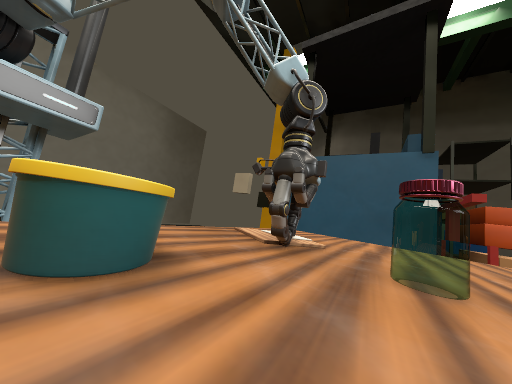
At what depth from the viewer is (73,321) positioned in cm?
7.7

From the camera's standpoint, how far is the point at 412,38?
2.096 metres

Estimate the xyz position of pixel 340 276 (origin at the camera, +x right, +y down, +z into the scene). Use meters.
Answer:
(0.095, 0.095, 0.205)

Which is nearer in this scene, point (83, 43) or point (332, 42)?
point (83, 43)

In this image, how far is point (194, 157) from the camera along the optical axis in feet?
26.936

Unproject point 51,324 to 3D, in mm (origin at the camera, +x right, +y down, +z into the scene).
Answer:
(-82, 53, 73)

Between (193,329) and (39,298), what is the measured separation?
0.256 ft

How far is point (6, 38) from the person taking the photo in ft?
1.446

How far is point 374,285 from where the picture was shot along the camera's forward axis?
190mm

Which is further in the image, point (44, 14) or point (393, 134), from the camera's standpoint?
point (393, 134)

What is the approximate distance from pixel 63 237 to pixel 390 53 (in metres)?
3.363

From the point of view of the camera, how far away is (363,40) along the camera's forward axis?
219.6 cm

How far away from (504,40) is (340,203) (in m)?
4.599

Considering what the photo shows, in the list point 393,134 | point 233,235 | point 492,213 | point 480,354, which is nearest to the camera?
point 480,354

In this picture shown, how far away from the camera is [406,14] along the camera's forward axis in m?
1.877

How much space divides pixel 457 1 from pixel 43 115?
4.688 meters

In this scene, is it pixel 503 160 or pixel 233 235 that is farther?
pixel 503 160

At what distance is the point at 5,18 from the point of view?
1.417 feet

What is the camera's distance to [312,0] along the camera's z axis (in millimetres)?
3018

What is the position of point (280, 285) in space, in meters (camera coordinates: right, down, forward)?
(0.020, 0.078, 0.151)

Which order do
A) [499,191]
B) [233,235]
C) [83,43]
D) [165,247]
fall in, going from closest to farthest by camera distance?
1. [165,247]
2. [233,235]
3. [83,43]
4. [499,191]

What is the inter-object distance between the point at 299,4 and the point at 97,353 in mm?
4354

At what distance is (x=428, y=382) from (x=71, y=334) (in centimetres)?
14.0
